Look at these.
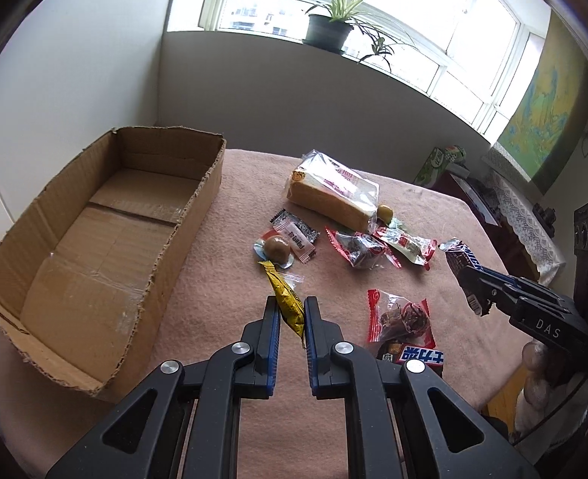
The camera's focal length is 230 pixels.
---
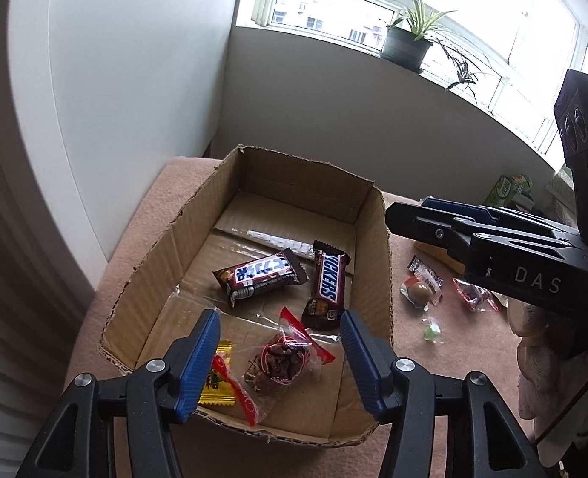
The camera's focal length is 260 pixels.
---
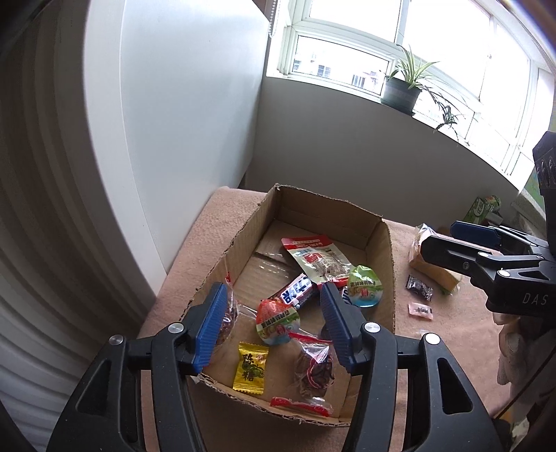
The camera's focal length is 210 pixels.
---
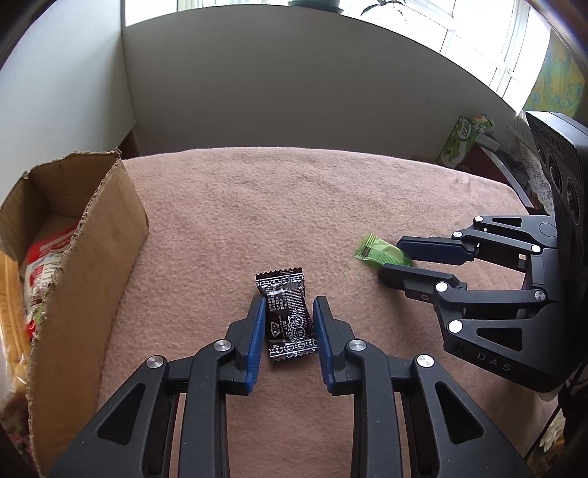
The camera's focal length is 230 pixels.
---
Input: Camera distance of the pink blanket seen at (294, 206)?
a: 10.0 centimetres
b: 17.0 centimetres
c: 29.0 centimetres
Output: b
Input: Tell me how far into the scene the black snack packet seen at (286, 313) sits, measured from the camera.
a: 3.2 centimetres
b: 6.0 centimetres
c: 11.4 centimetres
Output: c
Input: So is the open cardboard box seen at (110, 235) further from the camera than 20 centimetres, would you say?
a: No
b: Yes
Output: a
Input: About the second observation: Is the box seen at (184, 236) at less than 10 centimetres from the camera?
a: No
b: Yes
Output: a
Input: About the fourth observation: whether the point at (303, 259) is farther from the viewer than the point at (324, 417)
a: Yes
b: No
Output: a
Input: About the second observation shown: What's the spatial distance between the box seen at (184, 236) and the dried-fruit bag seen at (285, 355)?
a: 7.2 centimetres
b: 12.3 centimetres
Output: b
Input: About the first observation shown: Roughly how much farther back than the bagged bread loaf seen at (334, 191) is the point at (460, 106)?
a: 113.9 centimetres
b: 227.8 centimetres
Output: a
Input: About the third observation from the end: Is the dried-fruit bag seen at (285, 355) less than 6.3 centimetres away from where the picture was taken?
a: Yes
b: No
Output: b
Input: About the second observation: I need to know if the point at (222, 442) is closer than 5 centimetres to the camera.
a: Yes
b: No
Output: b
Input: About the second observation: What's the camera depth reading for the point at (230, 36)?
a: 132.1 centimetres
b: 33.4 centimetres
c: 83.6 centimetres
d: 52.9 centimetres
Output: d
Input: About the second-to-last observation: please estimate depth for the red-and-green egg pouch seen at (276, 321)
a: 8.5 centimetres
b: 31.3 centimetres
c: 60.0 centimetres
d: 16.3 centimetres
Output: d
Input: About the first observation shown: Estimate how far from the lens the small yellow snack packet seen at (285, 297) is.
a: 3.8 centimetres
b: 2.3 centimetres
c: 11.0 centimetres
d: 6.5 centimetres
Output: c
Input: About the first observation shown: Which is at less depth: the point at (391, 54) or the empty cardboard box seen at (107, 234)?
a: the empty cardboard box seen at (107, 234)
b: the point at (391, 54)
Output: a
